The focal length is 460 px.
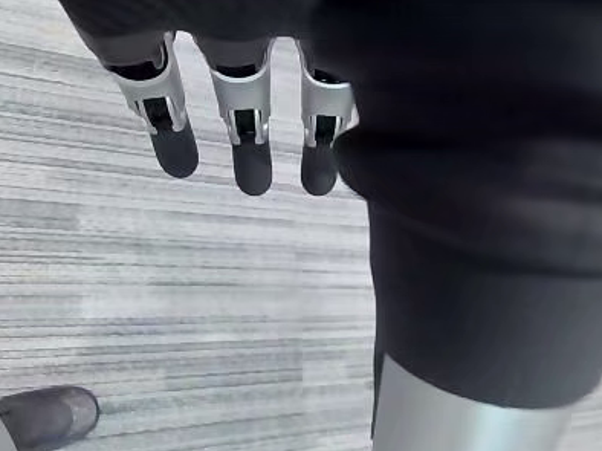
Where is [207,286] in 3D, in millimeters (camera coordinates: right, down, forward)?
(-118, 78, 593)

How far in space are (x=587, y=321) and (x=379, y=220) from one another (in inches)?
1.32

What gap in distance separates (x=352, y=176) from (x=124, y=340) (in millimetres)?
545

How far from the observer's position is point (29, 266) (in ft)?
1.753

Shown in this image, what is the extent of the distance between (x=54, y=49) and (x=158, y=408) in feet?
1.437

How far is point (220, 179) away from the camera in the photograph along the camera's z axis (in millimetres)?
624

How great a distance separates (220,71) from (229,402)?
513 mm

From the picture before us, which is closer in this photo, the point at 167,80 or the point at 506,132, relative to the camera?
the point at 506,132

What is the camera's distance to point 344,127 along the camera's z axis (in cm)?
16.1

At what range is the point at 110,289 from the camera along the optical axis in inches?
21.92

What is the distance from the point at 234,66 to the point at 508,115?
10.1 cm

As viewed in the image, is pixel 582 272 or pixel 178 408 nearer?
pixel 582 272

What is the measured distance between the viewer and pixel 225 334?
590 mm

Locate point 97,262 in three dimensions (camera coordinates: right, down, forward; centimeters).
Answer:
(-23.4, 4.3, 55.7)

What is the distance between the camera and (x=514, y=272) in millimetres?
60

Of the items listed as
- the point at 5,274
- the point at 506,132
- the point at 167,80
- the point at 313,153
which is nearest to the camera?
the point at 506,132

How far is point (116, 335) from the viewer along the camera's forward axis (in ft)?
1.805

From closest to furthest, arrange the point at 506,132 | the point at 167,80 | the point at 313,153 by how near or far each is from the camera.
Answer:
the point at 506,132, the point at 167,80, the point at 313,153

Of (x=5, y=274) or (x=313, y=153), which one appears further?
(x=5, y=274)

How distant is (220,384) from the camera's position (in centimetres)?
57.8

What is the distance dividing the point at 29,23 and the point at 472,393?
0.667 meters

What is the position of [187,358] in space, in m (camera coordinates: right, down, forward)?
(-0.138, 0.162, 0.570)

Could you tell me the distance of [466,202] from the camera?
2.32 inches
